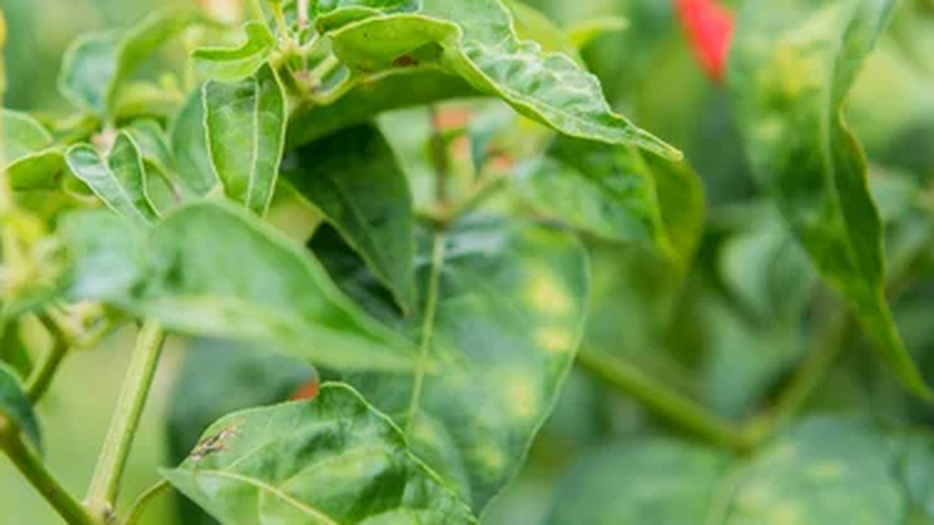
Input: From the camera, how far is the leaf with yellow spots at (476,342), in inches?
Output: 14.0
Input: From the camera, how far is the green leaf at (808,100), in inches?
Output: 15.2
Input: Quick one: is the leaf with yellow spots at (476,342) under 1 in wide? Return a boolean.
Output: false
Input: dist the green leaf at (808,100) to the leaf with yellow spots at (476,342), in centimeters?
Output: 7.4
